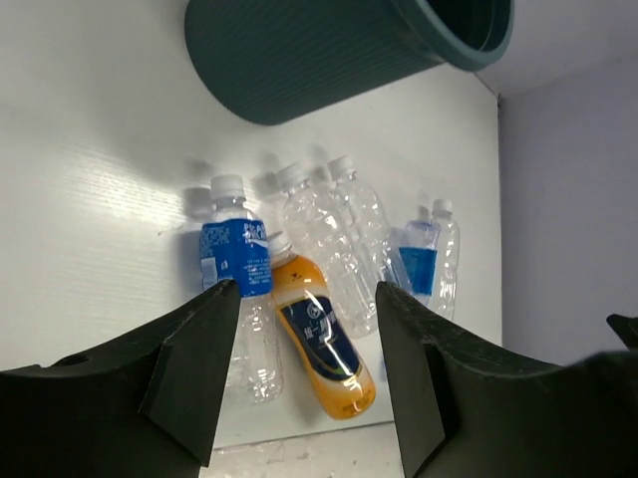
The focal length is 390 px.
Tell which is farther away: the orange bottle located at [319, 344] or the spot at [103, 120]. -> the orange bottle located at [319, 344]
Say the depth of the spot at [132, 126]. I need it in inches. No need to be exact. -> 13 inches
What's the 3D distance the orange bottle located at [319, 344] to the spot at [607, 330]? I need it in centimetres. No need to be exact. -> 66 centimetres
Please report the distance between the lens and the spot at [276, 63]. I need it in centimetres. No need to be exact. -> 33 centimetres
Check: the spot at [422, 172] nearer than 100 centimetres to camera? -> yes
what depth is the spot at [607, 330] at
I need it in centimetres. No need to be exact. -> 74 centimetres
